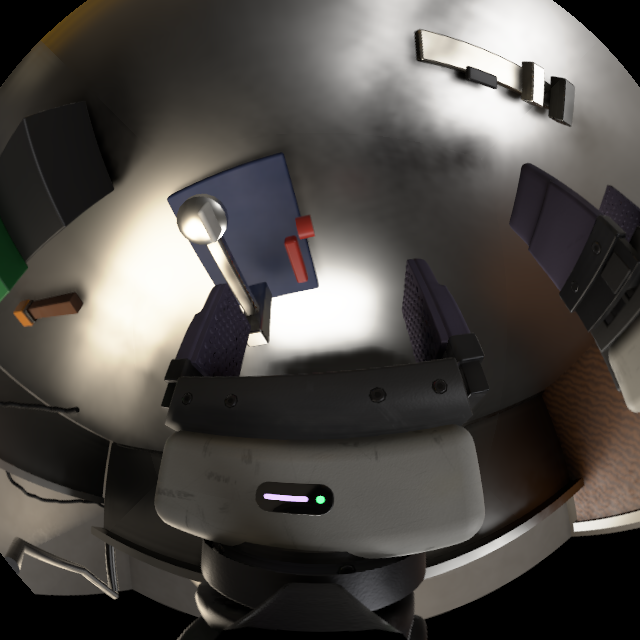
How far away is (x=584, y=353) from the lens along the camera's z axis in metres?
0.603

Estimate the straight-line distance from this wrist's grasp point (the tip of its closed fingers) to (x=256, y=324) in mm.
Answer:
48

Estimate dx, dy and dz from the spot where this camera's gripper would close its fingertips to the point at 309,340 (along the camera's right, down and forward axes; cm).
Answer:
(-1.2, 3.8, 15.5)

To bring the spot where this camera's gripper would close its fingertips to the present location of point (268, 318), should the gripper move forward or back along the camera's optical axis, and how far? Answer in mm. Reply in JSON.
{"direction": "forward", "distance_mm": 37}

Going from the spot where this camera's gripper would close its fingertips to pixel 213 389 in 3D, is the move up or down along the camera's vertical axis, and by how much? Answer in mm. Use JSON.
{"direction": "down", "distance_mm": 36}

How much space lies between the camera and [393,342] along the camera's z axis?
0.308m

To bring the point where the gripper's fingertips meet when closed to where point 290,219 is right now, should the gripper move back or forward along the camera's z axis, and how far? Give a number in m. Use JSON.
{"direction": "forward", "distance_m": 0.030}

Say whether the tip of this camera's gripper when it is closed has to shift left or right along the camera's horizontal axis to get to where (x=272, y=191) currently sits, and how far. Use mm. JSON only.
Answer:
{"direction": "left", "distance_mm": 31}

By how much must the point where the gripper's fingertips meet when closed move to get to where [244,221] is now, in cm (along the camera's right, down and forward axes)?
(-5.4, -5.8, 2.6)

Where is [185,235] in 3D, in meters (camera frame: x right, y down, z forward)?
(-0.071, -0.044, 0.106)

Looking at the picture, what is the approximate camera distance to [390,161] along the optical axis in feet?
0.457

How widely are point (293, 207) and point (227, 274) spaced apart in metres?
0.067

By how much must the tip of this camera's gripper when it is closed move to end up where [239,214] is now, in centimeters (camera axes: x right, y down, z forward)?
(-5.7, -6.2, 2.1)

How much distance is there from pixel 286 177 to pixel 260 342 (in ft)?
0.367

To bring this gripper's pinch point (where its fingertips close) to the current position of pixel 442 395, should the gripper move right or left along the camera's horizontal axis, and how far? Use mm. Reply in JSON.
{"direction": "right", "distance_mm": 34}

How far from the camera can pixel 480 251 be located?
0.203 m

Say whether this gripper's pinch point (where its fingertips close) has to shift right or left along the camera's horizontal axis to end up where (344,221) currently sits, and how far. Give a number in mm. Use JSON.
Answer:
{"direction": "right", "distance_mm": 20}

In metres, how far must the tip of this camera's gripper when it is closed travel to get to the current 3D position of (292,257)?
0.033

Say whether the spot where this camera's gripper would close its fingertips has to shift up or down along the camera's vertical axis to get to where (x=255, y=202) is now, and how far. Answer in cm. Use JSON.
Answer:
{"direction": "up", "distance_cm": 6.8}

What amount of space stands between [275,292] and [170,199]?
120 millimetres
